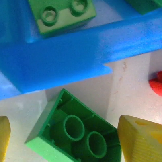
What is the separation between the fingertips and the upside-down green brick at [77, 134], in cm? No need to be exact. About 1 cm.
